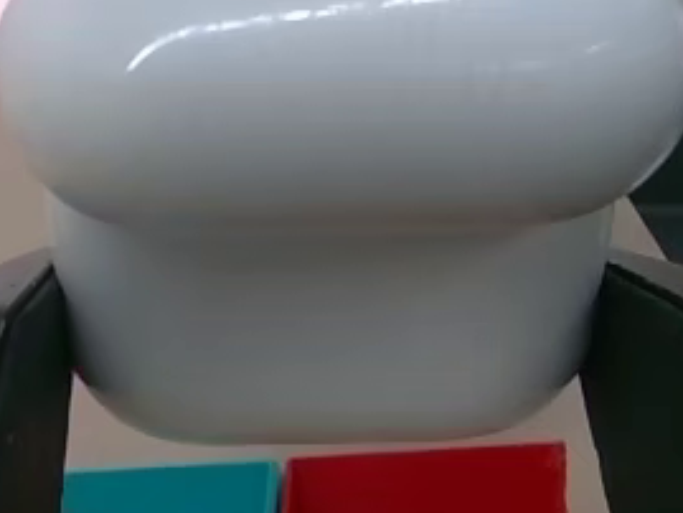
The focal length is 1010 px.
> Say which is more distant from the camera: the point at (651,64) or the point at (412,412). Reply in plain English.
The point at (412,412) is the more distant one.
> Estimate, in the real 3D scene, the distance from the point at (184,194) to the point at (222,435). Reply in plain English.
30 mm or so.
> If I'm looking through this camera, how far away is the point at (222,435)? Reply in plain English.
97 mm.
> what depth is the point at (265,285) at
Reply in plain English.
Somewhere near 88 mm.
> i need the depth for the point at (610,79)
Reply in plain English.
It's about 74 mm away.
